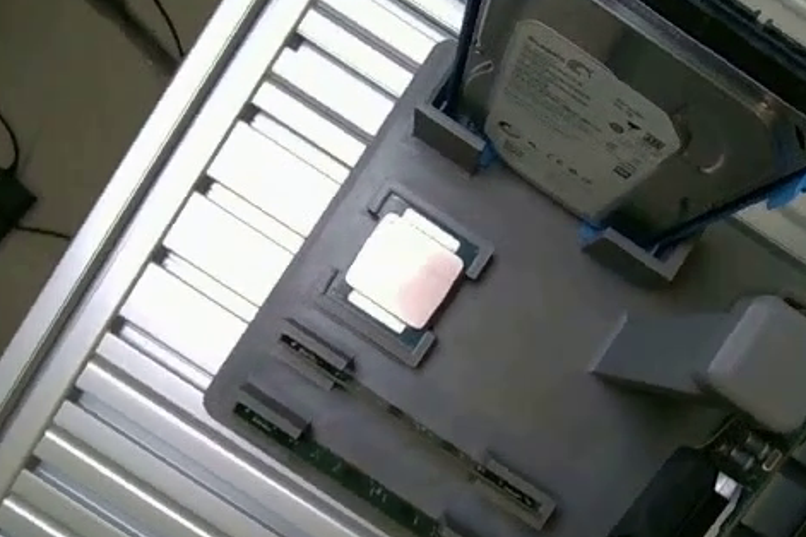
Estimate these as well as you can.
Is the square processor more than 2 cm wide, edge to edge? Return a boolean.
True
Which one is closer up, the hard drive or the square processor?
The hard drive.
